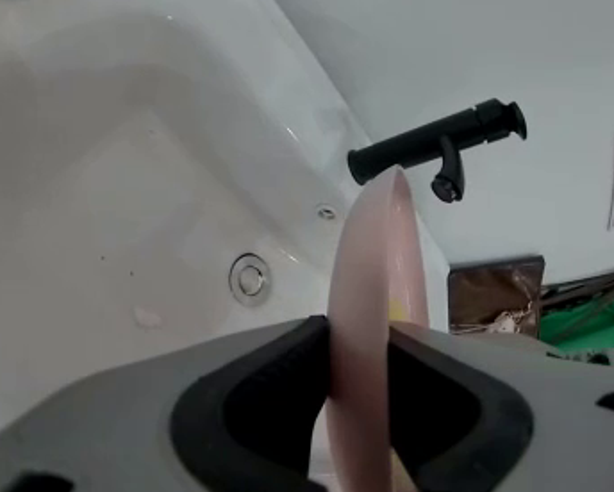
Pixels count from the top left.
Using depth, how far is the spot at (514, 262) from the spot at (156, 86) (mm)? Around 670 mm.
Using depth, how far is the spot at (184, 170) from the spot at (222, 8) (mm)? Around 162 mm.
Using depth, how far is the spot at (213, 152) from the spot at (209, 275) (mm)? Around 129 mm.
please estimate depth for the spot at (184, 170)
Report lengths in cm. It's 26.4 cm away.
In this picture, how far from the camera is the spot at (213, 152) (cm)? Estimated at 26.4 cm.
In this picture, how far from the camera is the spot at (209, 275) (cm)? Somewhere near 28.6 cm.
